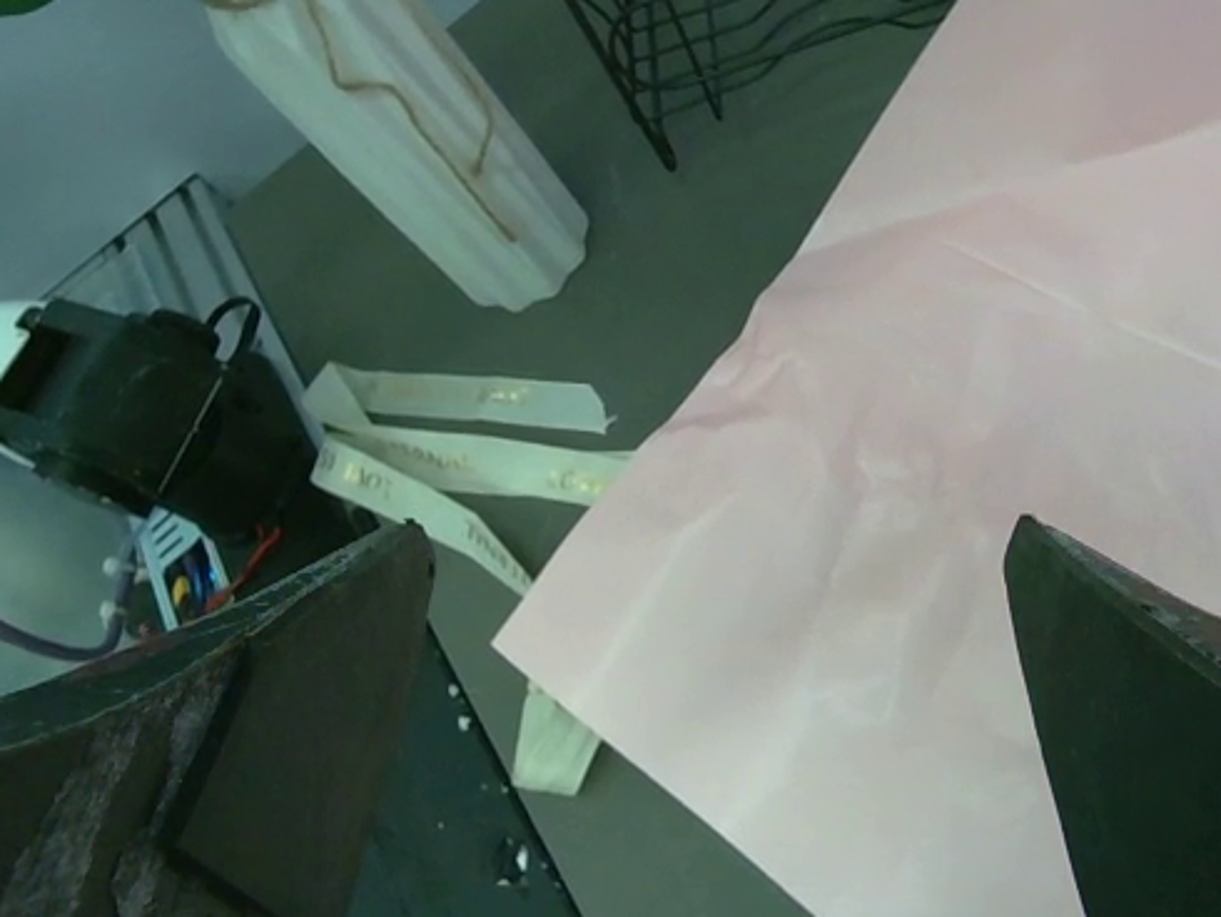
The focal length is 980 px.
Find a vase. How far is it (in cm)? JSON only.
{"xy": [312, 11], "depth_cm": 38.0}
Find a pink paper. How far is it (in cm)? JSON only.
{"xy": [1167, 277], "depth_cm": 42.1}
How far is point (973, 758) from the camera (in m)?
0.36
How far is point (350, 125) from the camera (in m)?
0.42
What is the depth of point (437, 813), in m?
0.42
